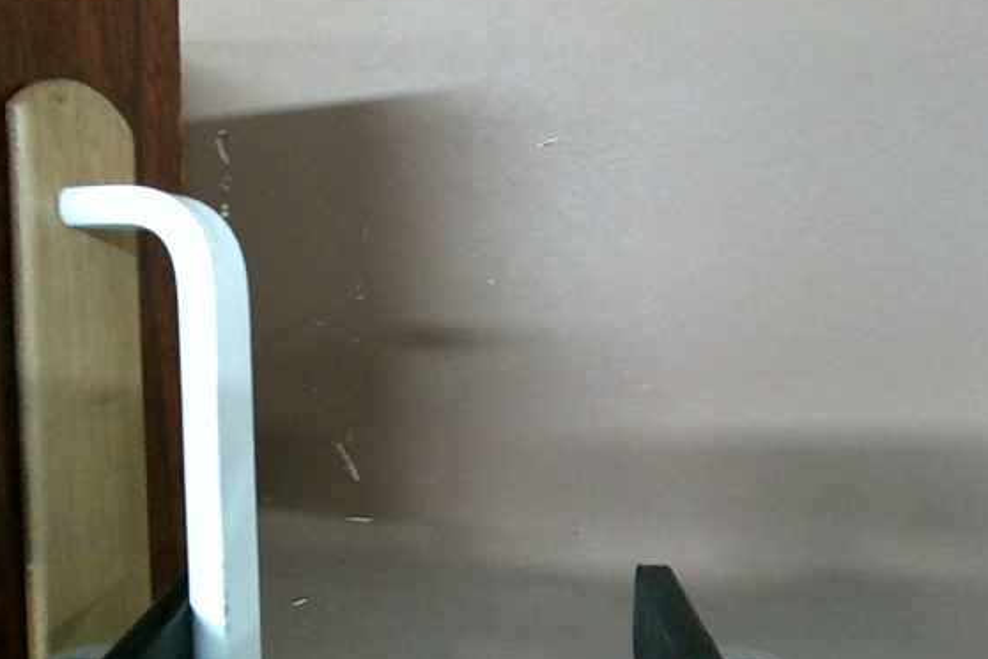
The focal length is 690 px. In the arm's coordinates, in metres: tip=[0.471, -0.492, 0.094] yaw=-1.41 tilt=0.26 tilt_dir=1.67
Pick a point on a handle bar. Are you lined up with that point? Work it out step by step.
Handle bar: pixel (222, 473)
Where the gripper would land: (519, 464)
Gap right in the picture ≈ -0.023 m
Gap up in the picture ≈ 0.039 m
Picture right, in the arm's axes = (cos(yaw), sin(yaw)) = (cos(-1.41), sin(-1.41)) = (0.160, -0.987)
Picture up, in the arm's axes = (-sin(yaw), cos(yaw)) = (0.987, 0.160)
Move = gap right · picture right + gap up · picture up = -0.023 · (0.160, -0.987) + 0.039 · (0.987, 0.160) = (0.035, 0.029) m
New position = tip + move = (0.471, -0.492) + (0.035, 0.029) = (0.506, -0.463) m
Distance to move = √(0.035² + 0.029²) = 0.045 m
Lined up (within 0.02 m)? 0.045 ≥ 0.02, so no
